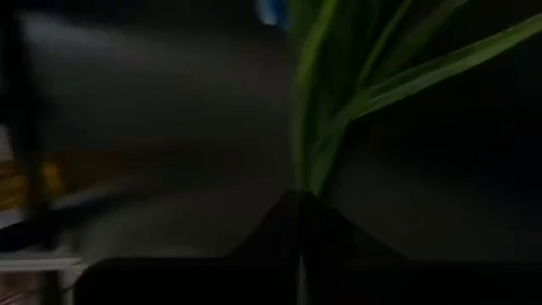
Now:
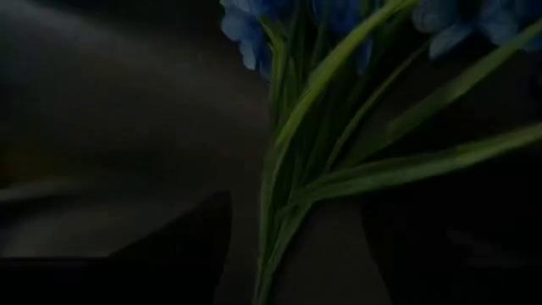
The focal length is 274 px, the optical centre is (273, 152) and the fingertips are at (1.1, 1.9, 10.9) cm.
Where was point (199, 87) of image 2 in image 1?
[229, 74]
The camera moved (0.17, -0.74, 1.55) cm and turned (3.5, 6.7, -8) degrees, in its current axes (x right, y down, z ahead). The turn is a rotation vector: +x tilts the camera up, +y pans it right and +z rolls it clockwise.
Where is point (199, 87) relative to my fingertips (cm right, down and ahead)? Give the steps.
In image 1: (229, 74)
Lens distortion: small
With the camera's turn undone = (229, 74) rotated by (-3.5, -6.7, 8) degrees = (207, 83)
Parallax in x = 207 − 199 = 8 px, too small to triangulate
Depth ≈ 16.6 cm
Right of the camera = (x − centre x) × depth ÷ focal length = (199 − 273) × 16.6 ÷ 274 = -4.5 cm
Down from the camera = (y − centre y) × depth ÷ focal length = (87 − 152) × 16.6 ÷ 274 = -3.9 cm
From the fingertips = (right, down, depth) − fingertips = (-4.5, -3.9, 16.6) − (1.1, 1.9, 10.9) = (-5.6, -5.8, 5.7) cm
Between the fingers? no
